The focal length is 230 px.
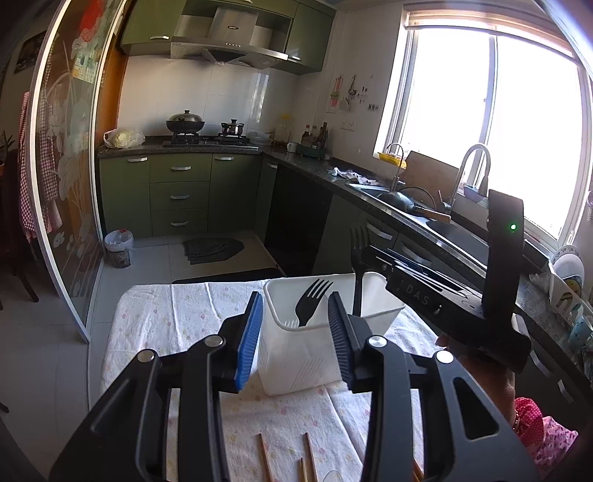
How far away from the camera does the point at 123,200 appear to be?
1.295 metres

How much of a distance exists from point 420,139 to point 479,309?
1539mm

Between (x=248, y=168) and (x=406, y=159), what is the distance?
3.771ft

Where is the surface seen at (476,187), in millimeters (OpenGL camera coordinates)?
(1043, 320, -972)

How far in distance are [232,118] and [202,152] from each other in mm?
703

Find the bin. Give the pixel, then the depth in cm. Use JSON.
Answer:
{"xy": [296, 358], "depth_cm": 19.7}

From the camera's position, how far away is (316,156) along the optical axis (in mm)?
1781

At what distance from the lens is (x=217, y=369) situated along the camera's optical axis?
67mm

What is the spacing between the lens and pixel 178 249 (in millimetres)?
1665

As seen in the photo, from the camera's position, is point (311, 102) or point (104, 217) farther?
point (311, 102)

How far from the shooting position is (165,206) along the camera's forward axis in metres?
1.507

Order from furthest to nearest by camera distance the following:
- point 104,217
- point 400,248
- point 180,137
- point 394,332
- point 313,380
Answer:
point 180,137, point 104,217, point 400,248, point 394,332, point 313,380

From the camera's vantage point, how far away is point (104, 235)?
130.6 cm

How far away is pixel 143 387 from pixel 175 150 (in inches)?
64.80

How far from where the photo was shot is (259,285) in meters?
0.439

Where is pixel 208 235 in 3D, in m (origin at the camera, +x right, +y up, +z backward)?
(-0.754, 0.067, -1.904)

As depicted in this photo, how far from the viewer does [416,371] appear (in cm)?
6.3

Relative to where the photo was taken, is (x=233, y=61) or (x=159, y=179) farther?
(x=233, y=61)
